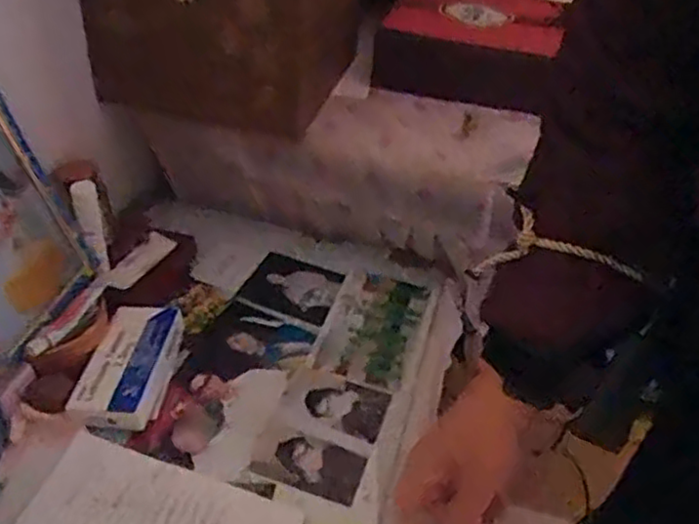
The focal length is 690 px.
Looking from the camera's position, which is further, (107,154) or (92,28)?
(107,154)

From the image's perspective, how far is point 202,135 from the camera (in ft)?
2.43

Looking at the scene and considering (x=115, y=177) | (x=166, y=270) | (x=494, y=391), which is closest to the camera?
(x=494, y=391)

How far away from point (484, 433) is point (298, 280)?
0.35 m

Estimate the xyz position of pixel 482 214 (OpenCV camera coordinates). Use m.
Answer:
(0.128, -0.046, 0.676)

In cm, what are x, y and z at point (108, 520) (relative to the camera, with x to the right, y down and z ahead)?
(-17.6, 18.9, 50.0)

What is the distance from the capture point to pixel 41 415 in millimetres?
551

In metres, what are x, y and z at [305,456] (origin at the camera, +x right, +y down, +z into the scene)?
(-0.036, 0.158, 0.560)

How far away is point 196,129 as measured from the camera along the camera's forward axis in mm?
737

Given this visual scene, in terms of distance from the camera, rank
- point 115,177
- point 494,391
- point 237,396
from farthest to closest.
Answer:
point 115,177 > point 237,396 > point 494,391

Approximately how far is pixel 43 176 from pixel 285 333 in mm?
260

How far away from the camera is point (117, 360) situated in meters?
0.58

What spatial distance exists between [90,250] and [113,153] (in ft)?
0.48

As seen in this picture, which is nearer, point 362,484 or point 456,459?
point 456,459

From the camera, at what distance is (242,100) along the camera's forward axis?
69.0 cm

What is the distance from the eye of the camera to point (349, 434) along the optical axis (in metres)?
0.58

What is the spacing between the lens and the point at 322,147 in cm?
68.8

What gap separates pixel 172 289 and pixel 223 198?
0.16 meters

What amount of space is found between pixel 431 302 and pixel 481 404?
0.30 meters

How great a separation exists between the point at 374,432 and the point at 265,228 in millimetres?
291

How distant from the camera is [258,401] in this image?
60.2 centimetres

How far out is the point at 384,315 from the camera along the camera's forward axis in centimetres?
69.0
